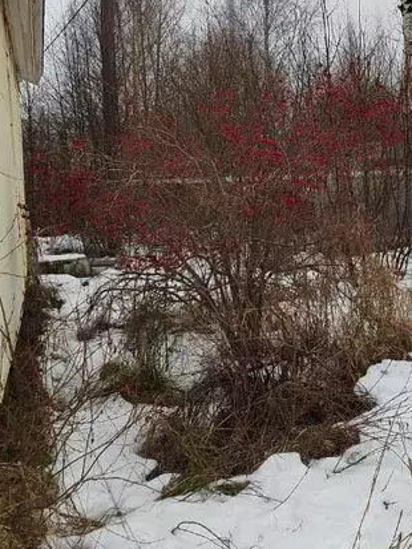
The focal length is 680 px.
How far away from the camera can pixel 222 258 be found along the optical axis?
4.53 metres

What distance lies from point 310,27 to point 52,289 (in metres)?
9.26

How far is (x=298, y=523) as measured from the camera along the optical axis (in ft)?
10.8

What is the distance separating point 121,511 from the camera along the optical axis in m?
3.65

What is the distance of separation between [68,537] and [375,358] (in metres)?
2.71

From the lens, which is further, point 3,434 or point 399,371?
point 399,371

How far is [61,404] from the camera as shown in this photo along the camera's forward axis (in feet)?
13.5

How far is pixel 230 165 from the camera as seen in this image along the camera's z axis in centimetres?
496

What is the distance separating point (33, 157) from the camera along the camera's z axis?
10492mm

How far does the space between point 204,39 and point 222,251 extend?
11514 millimetres

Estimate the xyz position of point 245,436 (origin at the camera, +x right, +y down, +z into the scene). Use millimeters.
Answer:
(245, 967, 4246)

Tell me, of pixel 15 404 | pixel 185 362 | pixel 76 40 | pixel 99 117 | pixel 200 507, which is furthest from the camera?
pixel 76 40

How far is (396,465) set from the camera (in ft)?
12.1

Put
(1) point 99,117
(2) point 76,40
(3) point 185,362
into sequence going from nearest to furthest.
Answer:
1. (3) point 185,362
2. (1) point 99,117
3. (2) point 76,40

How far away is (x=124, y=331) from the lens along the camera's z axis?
5184mm

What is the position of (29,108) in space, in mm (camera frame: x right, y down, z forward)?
(-3198, -3028, 12304)

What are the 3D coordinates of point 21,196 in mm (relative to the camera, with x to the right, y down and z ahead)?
(-1943, -844, 7299)

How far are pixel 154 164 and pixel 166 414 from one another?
1807 mm

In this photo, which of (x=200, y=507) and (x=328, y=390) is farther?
(x=328, y=390)

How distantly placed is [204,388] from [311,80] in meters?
4.92

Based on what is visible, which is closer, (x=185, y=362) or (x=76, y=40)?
(x=185, y=362)

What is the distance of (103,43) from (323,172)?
18.7 ft

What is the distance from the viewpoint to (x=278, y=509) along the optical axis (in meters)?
3.45
